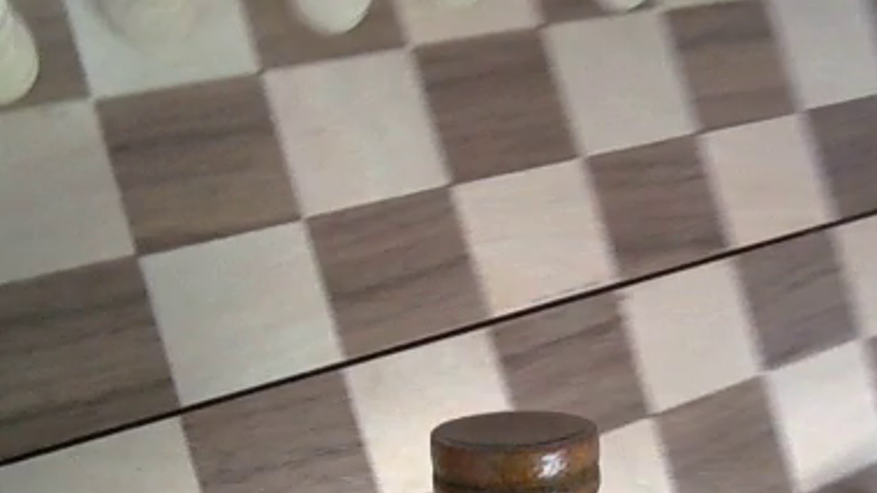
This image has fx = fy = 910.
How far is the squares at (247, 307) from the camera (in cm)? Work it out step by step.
Physical size ≈ 3.0 cm
Edge pixels: (161, 331), (321, 287)
Size in pixels = √((321 − 161)² + (331 − 287)²) = 166 px
Distance = focal length × physical size ÷ size in pixels = 910 × 3.0 ÷ 166 = 16.4 cm
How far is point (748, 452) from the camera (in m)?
0.20
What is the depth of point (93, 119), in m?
0.16
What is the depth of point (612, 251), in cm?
19.7
